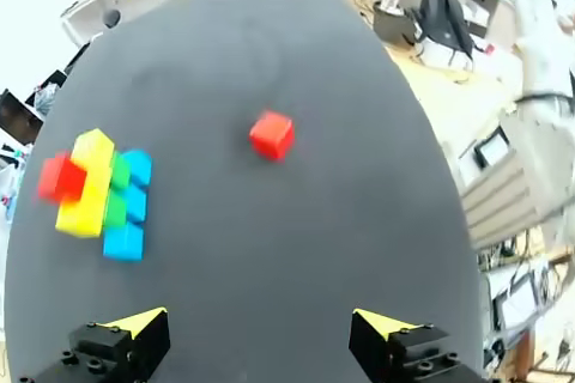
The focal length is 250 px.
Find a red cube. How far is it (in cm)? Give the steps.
Location: (272, 134)
Opposite edges: (262, 154), (282, 115)
Size in the image = √((282 - 262)² + (154 - 115)²) = 44 px
Real size ≈ 4.2 cm
Distance from the camera = focal length · real size / size in the image = 250 · 4.2 / 44 = 23.9 cm
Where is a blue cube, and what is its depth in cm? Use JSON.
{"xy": [122, 242], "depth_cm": 21.1}
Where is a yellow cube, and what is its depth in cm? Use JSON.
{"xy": [80, 218], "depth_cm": 16.1}
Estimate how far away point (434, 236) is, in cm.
19.6
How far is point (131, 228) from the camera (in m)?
0.223
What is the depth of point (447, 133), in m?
1.005
